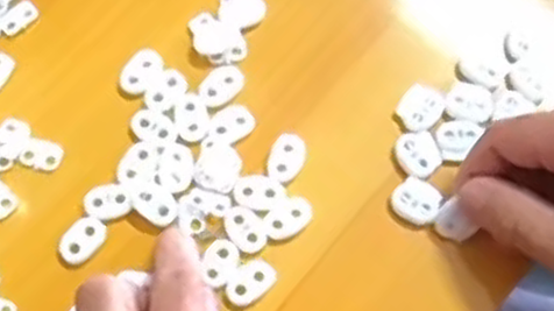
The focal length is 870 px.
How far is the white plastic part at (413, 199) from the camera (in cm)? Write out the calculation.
Edge pixels: (392, 191), (437, 215)
True size: about 2.3 cm
Size in pixels = sqrt((437 - 392)^2 + (215 - 191)^2) = 51 px
Depth = focal length * true size / size in pixels = 870 * 2.3 / 51 = 39.2 cm
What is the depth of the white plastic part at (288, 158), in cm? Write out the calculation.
Edge pixels: (298, 135), (275, 179)
True size: about 2.3 cm
Size in pixels = sqrt((298 - 275)^2 + (179 - 135)^2) = 50 px
Depth = focal length * true size / size in pixels = 870 * 2.3 / 50 = 40.0 cm
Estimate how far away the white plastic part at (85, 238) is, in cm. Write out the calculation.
Edge pixels: (100, 220), (62, 261)
True size: about 2.5 cm
Size in pixels = sqrt((100 - 62)^2 + (261 - 220)^2) = 56 px
Depth = focal length * true size / size in pixels = 870 * 2.5 / 56 = 38.8 cm
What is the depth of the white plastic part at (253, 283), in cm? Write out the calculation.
Edge pixels: (228, 304), (269, 263)
True size: about 2.5 cm
Size in pixels = sqrt((269 - 228)^2 + (304 - 263)^2) = 58 px
Depth = focal length * true size / size in pixels = 870 * 2.5 / 58 = 37.5 cm
